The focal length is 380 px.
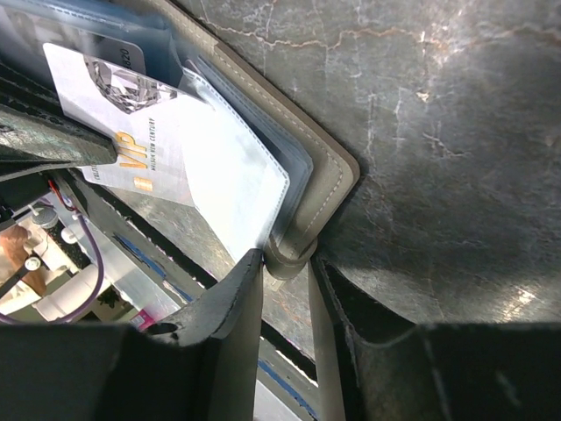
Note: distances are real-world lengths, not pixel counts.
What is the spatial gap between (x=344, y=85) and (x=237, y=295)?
0.189 feet

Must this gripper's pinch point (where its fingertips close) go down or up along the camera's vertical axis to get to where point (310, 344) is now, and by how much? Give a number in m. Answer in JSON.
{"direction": "down", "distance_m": 0.060}

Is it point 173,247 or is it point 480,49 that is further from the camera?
point 173,247

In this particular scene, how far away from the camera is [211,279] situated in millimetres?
304

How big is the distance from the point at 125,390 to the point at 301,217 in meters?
0.10

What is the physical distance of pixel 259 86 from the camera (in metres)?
0.11

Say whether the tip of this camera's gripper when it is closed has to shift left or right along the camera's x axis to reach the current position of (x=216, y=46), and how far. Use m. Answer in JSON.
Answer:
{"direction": "left", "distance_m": 0.022}

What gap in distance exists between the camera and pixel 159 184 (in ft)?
0.58

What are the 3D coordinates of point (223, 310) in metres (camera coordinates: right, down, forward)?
(-0.013, 0.022, 0.084)

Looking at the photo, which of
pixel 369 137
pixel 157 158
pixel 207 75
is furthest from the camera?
pixel 157 158

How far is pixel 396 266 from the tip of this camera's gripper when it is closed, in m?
0.05

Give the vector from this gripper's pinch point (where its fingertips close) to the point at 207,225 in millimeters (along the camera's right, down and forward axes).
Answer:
(-45, -9, 71)

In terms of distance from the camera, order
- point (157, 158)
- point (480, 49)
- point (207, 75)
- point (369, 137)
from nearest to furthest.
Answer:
point (480, 49) < point (369, 137) < point (207, 75) < point (157, 158)

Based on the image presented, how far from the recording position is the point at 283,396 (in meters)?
0.34

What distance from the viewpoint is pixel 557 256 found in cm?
7.8

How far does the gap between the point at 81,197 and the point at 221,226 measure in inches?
13.81

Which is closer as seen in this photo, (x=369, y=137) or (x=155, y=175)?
(x=369, y=137)

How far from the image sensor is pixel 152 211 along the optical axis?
0.943 feet

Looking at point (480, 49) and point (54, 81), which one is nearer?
point (480, 49)

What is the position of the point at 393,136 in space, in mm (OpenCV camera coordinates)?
(27, -18, 90)

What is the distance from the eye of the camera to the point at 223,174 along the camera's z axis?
144mm

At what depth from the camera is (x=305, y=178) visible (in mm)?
114

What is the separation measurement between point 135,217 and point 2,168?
0.21 m

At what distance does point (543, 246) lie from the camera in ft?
0.26

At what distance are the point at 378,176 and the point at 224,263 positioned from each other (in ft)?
0.52

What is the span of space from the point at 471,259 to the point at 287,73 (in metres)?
0.07

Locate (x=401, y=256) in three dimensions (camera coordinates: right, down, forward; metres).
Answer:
(0.037, 0.014, 0.115)
